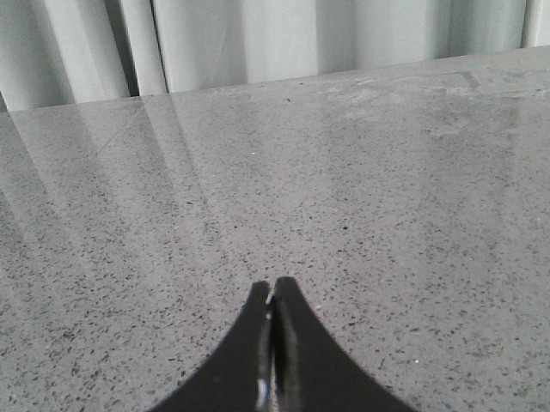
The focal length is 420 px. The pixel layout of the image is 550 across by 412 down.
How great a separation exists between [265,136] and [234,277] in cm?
22.4

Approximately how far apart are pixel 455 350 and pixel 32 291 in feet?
0.775

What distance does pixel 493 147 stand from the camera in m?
0.350

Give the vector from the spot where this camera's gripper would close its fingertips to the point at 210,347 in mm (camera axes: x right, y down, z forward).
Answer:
(-32, 40, 86)

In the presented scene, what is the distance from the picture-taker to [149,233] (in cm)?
30.0

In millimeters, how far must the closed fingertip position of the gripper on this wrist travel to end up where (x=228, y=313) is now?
111

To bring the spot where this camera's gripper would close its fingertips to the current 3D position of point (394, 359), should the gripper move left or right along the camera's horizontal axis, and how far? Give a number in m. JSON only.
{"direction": "right", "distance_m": 0.049}

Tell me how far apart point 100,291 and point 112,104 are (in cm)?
45.2

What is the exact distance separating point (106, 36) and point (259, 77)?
22.9cm

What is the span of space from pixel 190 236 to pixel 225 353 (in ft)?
0.710

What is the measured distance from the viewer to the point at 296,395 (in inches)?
2.57

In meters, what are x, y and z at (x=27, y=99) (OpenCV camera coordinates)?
(-0.385, -0.152, 0.673)

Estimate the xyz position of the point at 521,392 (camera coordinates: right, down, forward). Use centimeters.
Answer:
(9.5, 7.5, 16.3)

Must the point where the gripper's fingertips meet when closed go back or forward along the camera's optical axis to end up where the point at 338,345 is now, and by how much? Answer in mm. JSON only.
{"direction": "back", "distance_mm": 35}

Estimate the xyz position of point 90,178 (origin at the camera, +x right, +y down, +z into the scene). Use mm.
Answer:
(-170, -16, 399)

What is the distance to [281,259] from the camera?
0.254 meters

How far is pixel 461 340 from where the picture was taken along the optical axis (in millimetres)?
188

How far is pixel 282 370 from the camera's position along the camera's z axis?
0.298ft

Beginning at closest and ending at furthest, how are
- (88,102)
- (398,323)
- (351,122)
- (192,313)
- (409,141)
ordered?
(398,323)
(192,313)
(409,141)
(351,122)
(88,102)

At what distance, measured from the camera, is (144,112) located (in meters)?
0.570

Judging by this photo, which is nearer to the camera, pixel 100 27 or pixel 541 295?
pixel 541 295

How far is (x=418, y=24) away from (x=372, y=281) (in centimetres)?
49.8

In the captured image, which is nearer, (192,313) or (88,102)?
(192,313)

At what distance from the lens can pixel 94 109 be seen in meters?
0.617

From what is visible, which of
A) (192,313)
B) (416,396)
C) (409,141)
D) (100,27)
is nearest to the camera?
(416,396)

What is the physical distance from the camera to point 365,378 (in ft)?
0.229

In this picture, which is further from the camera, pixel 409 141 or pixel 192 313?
pixel 409 141
